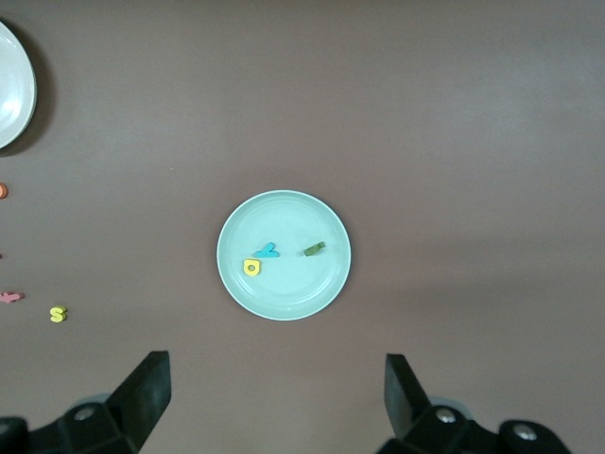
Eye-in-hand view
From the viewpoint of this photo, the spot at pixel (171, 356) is 59.5 cm away.
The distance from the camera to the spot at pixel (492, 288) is 57.6 cm.
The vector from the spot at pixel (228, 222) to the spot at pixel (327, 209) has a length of 14.7 cm.
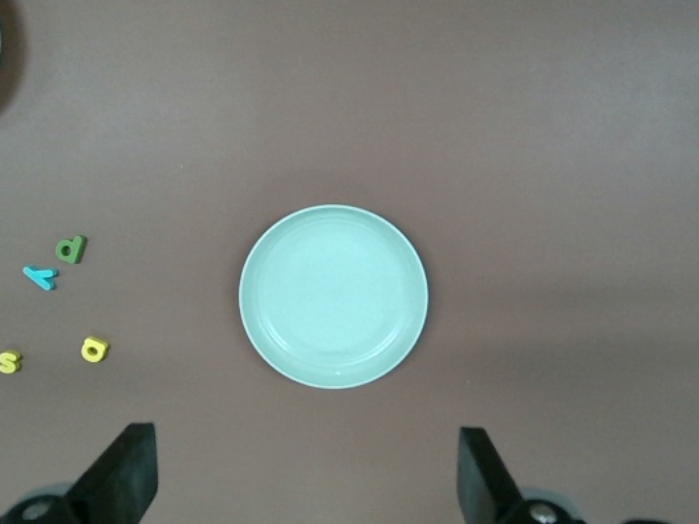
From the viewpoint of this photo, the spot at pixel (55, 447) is 59.8 cm away.
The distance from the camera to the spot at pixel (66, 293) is 56.6 cm.
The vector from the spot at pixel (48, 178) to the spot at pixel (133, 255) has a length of 12.1 cm.
